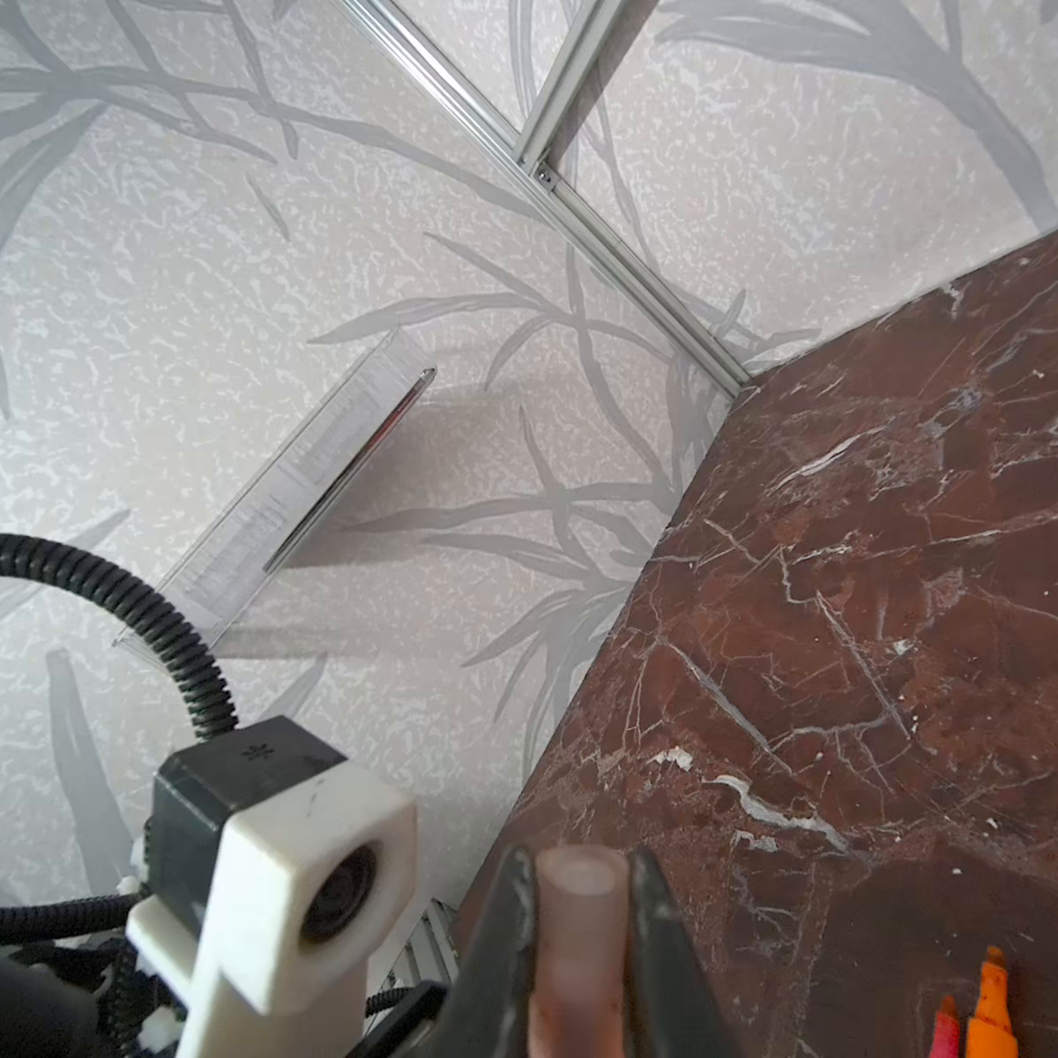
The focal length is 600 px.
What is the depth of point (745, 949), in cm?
32.5
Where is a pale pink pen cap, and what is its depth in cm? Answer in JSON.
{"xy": [581, 953], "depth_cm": 7.0}
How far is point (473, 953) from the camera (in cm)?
6.9
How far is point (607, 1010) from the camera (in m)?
0.063
